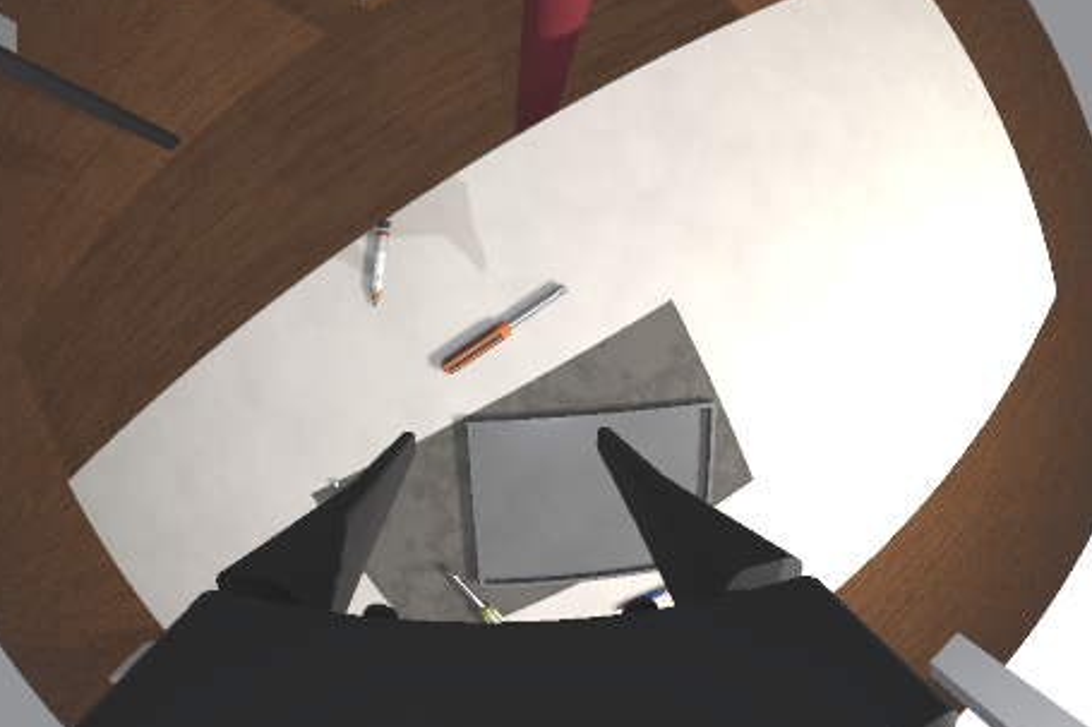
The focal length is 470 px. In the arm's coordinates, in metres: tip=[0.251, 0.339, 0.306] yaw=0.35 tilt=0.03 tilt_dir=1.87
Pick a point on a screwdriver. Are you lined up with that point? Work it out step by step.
Screwdriver: at (495, 334)
Going straight down, the gripper lands at: (503, 353)
Gap right in the image ≈ -0.007 m
Gap up in the image ≈ 0.019 m
Image right, in the arm's axes = (cos(yaw), sin(yaw)) = (cos(0.35), sin(0.35)) = (0.939, 0.343)
Image up, in the arm's axes = (-sin(yaw), cos(yaw)) = (-0.343, 0.939)
Move = gap right × image right + gap up × image up = -0.007 × (0.939, 0.343) + 0.019 × (-0.343, 0.939) = (-0.013, 0.015) m
Target = tip + move = (0.251, 0.339) + (-0.013, 0.015) = (0.238, 0.354) m
Length of the move = √((-0.013)² + 0.015²) = 0.01985 m
Lined up (within 0.02 m)? 0.01985 < 0.02, so yes
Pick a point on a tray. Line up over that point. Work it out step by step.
Tray: at (570, 493)
Going straight down, the gripper lands at: (503, 353)
Gap right in the image ≈ 0.065 m
Gap up in the image ≈ -0.148 m
Image right, in the arm's axes = (cos(yaw), sin(yaw)) = (cos(0.35), sin(0.35)) = (0.939, 0.343)
Image up, in the arm's axes = (-sin(yaw), cos(yaw)) = (-0.343, 0.939)
Move = gap right × image right + gap up × image up = 0.065 × (0.939, 0.343) + (-0.148) × (-0.343, 0.939) = (0.112, -0.117) m
Target = tip + move = (0.251, 0.339) + (0.112, -0.117) = (0.363, 0.222) m
Length of the move = √(0.112² + (-0.117)²) = 0.162 m
Lined up already (within 0.02 m)? 0.162 ≥ 0.02, so no
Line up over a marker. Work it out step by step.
Marker: at (380, 260)
Going straight down, the gripper lands at: (503, 353)
Gap right in the image ≈ -0.117 m
Gap up in the image ≈ 0.094 m
Image right, in the arm's axes = (cos(yaw), sin(yaw)) = (cos(0.35), sin(0.35)) = (0.939, 0.343)
Image up, in the arm's axes = (-sin(yaw), cos(yaw)) = (-0.343, 0.939)
Move = gap right × image right + gap up × image up = -0.117 × (0.939, 0.343) + 0.094 × (-0.343, 0.939) = (-0.142, 0.048) m
Target = tip + move = (0.251, 0.339) + (-0.142, 0.048) = (0.109, 0.387) m
Length of the move = √((-0.142)² + 0.048²) = 0.150 m
Lined up already (within 0.02 m)? 0.150 ≥ 0.02, so no
